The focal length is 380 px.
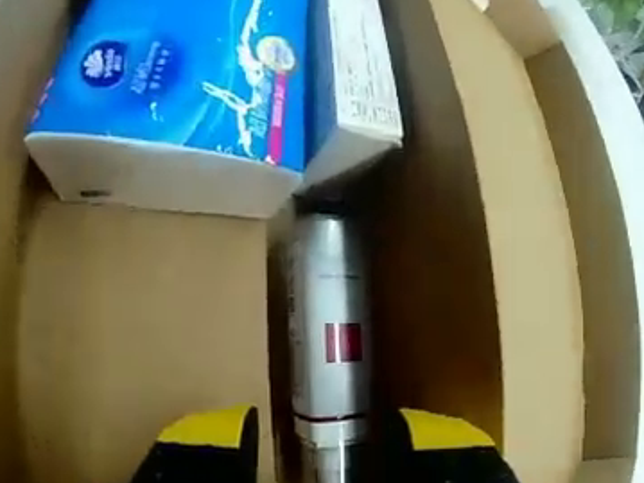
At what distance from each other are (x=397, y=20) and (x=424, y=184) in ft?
0.275

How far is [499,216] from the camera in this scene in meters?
0.113

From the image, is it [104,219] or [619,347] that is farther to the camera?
[619,347]

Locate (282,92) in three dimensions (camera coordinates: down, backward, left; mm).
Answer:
(-53, -128, 14)

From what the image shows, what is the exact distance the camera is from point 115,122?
0.100m

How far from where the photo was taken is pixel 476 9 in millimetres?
192

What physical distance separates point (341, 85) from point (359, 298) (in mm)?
83

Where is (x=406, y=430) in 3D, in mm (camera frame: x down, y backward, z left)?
(51, -91, -23)

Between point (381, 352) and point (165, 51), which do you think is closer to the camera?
point (165, 51)

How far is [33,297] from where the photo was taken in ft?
0.396

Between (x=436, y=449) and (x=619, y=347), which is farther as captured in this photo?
(x=619, y=347)

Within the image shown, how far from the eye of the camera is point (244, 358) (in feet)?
0.499

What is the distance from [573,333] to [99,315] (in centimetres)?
23.1

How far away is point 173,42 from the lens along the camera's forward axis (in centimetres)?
11.4

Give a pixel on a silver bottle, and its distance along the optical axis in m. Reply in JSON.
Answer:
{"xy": [329, 343], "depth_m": 0.139}

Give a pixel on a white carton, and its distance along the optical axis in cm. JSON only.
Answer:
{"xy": [352, 49], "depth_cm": 14.1}

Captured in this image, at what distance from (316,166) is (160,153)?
6.5cm

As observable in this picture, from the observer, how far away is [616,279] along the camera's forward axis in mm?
182

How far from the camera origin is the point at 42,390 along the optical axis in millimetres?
112
